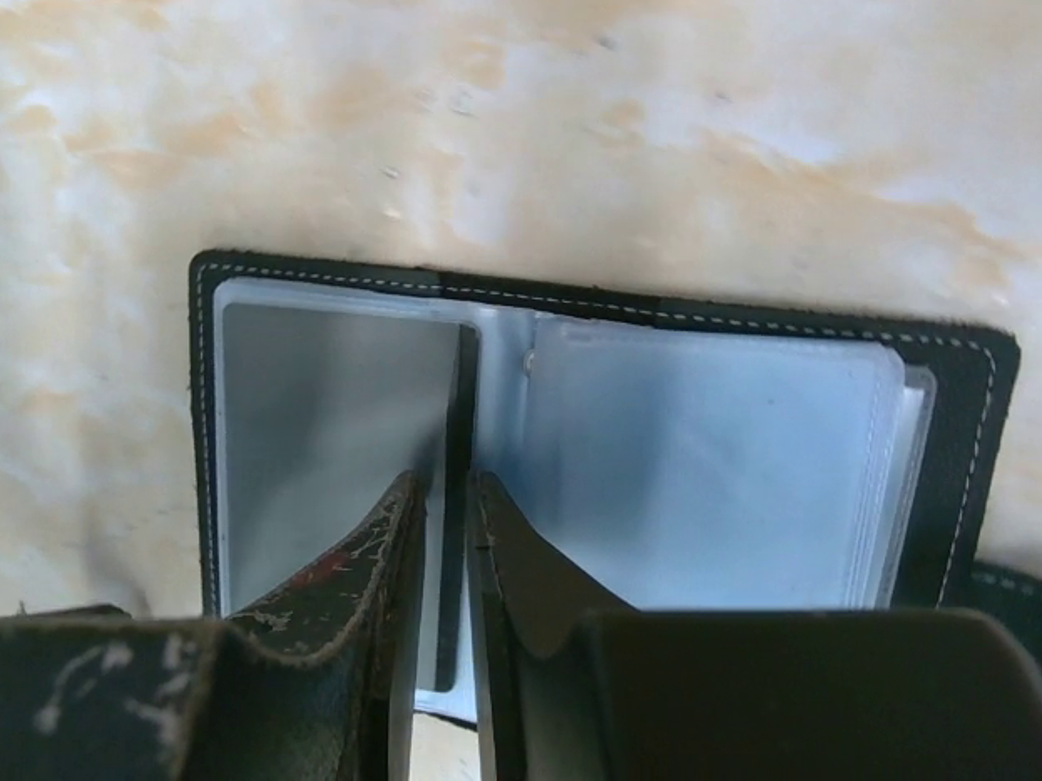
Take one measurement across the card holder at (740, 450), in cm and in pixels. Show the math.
True size ≈ 15.9 cm
Edges: (197, 468), (974, 548)
Size in the image = √((974 - 197)² + (548 - 468)²) = 781 px
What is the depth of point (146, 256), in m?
0.167
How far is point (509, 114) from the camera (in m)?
0.134
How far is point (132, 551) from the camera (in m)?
0.192
